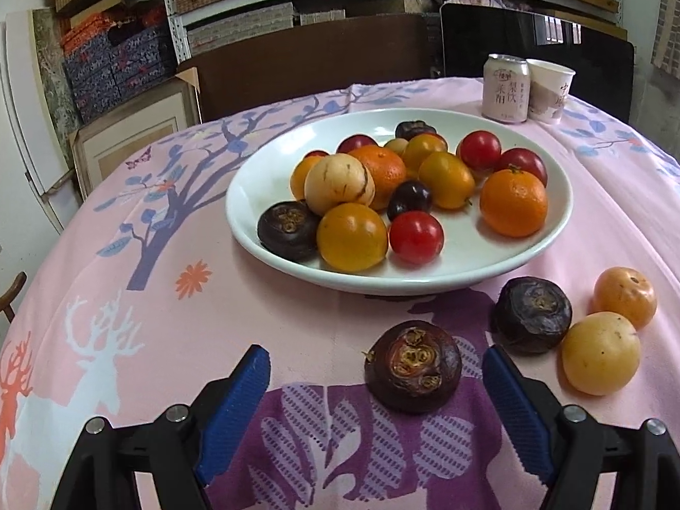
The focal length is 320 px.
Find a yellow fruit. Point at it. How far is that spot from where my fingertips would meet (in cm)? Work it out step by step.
Where the fingertips would meet: at (374, 349), depth ≈ 13.1 cm
Yellow fruit: at (353, 238), depth ≈ 15.9 cm
Ahead = object depth − fingertip depth = 15.9 − 13.1 = 2.8 cm
Right of the fingertips ≈ -1.1 cm
Down from the fingertips ≈ -4.9 cm
Total distance = √(ahead² + right² + down²) = √(2.8² + (-1.1)² + (-4.9)²) = 5.7 cm
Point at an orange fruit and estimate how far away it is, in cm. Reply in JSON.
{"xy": [513, 196], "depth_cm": 16.9}
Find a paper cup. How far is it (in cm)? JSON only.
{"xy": [550, 78], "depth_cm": 30.9}
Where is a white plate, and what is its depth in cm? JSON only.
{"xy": [476, 254], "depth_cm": 18.2}
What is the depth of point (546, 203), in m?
0.171
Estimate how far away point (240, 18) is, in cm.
76.7
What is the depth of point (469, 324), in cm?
15.6
